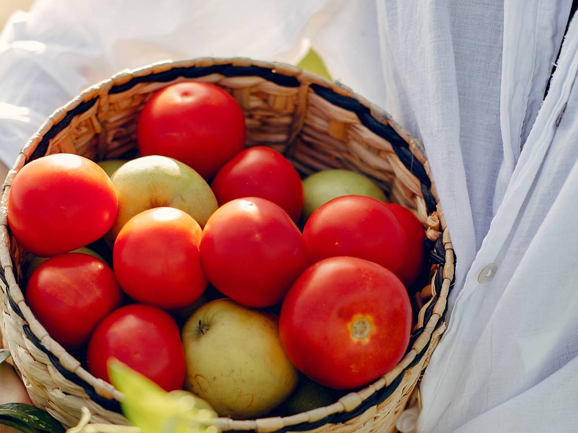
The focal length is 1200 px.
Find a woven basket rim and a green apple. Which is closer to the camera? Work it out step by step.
Woven basket rim: pixel (223, 425), depth ≈ 60.7 cm
Green apple: pixel (236, 359), depth ≈ 71.1 cm
Compare the depths: 60.7 < 71.1
Closer to the camera: woven basket rim
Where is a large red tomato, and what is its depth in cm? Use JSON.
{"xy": [346, 322], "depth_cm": 65.8}
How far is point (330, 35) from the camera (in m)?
0.821
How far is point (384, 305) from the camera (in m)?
0.668
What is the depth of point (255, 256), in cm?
70.0
